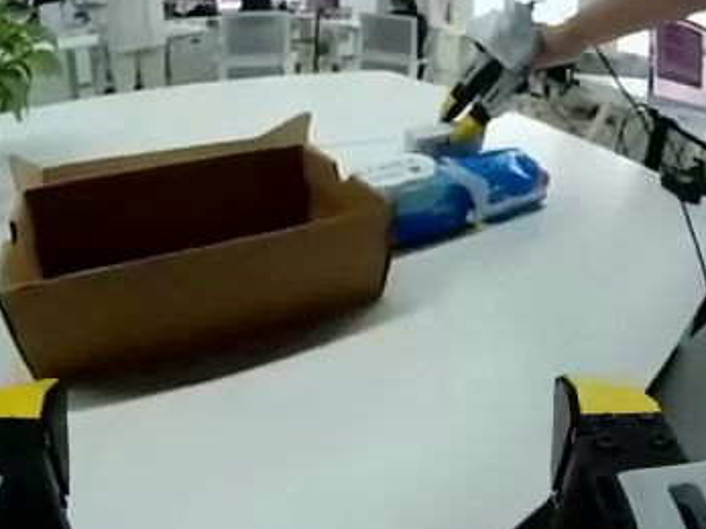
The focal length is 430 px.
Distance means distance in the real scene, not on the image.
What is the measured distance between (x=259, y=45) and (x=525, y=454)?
284.3 centimetres

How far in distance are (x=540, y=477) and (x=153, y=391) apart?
0.261m

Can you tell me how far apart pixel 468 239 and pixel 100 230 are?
381 mm

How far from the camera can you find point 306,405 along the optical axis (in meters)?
0.276

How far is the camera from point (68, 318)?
22.9 centimetres

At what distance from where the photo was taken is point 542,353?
328 millimetres

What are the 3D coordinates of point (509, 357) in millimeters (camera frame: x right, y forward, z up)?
(125, 323, -76)

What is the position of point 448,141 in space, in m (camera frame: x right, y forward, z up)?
(0.128, 0.541, 0.158)

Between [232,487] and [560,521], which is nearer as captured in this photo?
[560,521]

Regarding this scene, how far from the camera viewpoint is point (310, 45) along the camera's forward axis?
3.913 m

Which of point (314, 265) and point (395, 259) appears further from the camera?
point (395, 259)

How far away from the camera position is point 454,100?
0.535 metres

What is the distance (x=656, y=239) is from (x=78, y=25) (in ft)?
18.597

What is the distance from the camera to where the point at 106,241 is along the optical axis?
358 millimetres

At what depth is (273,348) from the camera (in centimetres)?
31.6

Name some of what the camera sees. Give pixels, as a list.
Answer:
- brown cardboard shoe box [196, 247]

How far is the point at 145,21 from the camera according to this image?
2185mm

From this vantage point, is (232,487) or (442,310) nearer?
(232,487)
